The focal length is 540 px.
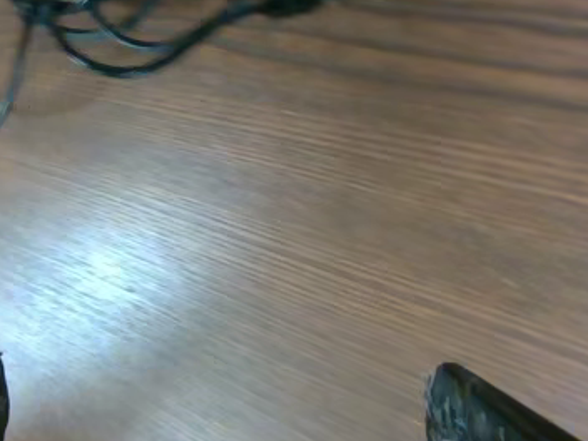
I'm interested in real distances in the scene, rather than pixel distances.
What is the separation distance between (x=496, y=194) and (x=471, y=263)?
0.023 meters

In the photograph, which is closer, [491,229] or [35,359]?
[491,229]

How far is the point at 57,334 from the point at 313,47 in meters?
0.207

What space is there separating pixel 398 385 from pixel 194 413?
0.098m

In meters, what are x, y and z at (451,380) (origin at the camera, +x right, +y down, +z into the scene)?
(0.025, 0.026, 0.093)

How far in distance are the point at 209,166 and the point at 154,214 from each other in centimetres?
3.9

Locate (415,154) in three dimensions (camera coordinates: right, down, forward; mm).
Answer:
(38, -22, 180)

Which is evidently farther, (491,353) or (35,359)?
(35,359)

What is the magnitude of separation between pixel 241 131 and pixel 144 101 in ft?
0.172

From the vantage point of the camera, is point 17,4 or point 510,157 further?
point 17,4

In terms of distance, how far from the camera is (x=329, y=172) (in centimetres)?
19.5

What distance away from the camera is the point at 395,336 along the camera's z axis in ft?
0.637

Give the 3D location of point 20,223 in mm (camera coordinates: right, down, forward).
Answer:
(-153, 2, 286)

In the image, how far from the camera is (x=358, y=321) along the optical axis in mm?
200

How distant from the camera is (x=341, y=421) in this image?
210 millimetres

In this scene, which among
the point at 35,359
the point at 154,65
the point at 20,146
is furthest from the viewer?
the point at 35,359

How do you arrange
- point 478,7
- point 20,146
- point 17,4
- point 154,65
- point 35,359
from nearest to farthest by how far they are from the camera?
point 478,7, point 154,65, point 17,4, point 20,146, point 35,359

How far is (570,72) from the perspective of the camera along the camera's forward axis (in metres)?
0.157

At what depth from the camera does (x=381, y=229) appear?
7.48 inches

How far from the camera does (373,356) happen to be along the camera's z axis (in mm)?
200

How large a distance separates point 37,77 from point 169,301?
5.30 inches

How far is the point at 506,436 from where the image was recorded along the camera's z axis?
7.7 centimetres

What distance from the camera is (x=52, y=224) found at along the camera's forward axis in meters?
0.273
